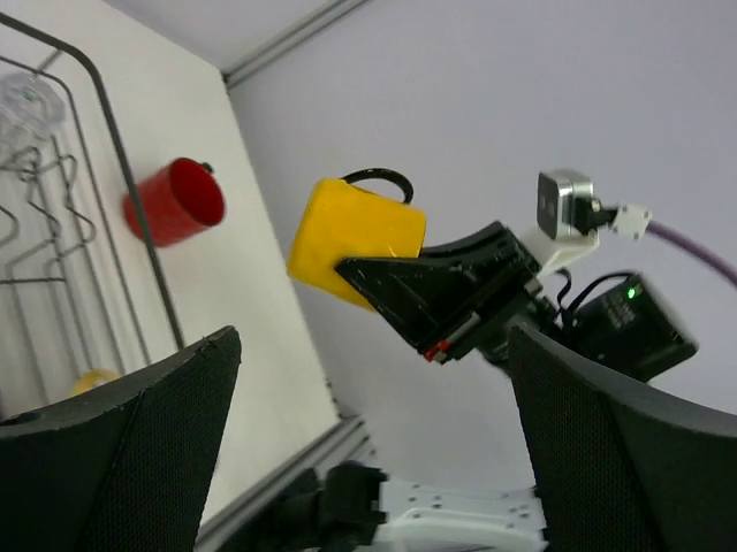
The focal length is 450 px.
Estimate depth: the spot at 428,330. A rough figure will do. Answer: The camera is 0.32 m from the spot at 428,330.
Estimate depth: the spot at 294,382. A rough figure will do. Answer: The camera is 0.72 m from the spot at 294,382.
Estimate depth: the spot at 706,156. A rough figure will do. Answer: The camera is 0.66 m from the spot at 706,156.
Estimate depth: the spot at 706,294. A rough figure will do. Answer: The camera is 0.67 m from the spot at 706,294.
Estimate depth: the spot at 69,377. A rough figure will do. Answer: The camera is 0.41 m from the spot at 69,377.
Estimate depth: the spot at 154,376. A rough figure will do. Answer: The camera is 0.10 m from the spot at 154,376.
